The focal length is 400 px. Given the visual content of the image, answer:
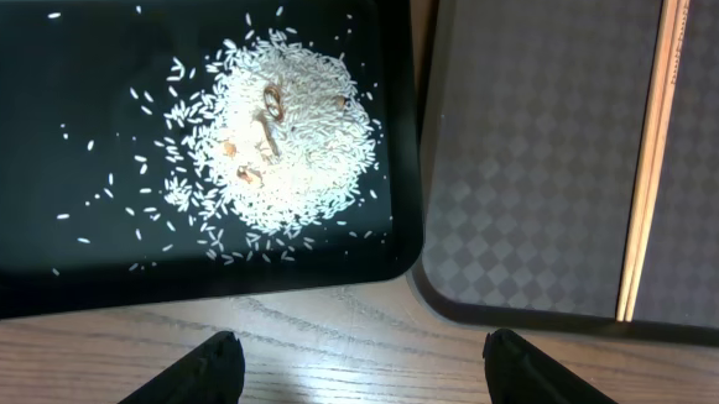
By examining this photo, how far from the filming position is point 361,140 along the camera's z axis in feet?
0.853

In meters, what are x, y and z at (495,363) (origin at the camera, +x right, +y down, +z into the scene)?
(0.031, 0.037, 0.090)

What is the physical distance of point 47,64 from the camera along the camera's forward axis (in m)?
0.240

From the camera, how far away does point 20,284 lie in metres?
0.242

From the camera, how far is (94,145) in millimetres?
244

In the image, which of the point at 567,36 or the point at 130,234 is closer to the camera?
the point at 130,234

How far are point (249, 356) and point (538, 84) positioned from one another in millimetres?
266

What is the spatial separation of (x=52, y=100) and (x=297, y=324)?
0.203m

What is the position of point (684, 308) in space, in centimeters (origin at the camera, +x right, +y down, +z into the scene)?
(24.0, 7.9, 29.1)

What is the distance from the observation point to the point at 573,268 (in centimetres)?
28.1

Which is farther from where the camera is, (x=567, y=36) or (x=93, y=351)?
(x=567, y=36)

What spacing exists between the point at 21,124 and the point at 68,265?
3.50 inches

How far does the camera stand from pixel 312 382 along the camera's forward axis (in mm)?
267

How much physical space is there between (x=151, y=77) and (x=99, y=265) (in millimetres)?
121

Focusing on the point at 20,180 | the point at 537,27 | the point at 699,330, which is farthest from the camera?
the point at 699,330

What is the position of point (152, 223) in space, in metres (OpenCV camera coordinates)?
(-0.129, 0.013, 0.249)

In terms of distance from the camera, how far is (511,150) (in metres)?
0.273

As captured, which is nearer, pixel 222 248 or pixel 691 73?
pixel 222 248

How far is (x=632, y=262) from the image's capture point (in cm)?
28.6

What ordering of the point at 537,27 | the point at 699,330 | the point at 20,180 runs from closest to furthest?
the point at 20,180, the point at 537,27, the point at 699,330

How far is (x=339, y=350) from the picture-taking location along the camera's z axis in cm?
26.8

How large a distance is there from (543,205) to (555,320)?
0.267ft

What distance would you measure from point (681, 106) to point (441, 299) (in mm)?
221
